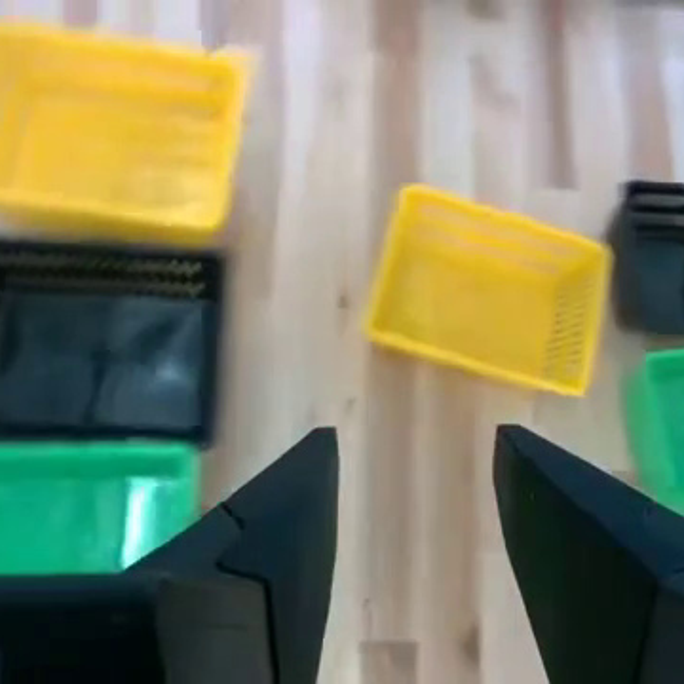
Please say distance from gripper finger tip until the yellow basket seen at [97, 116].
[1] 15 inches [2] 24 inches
[1] 15 inches
